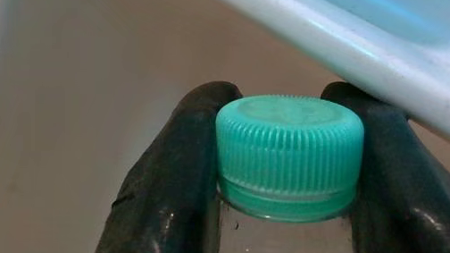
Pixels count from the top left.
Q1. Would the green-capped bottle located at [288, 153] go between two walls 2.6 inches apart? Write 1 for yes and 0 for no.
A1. 1

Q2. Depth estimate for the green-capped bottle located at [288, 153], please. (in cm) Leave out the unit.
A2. 6.2

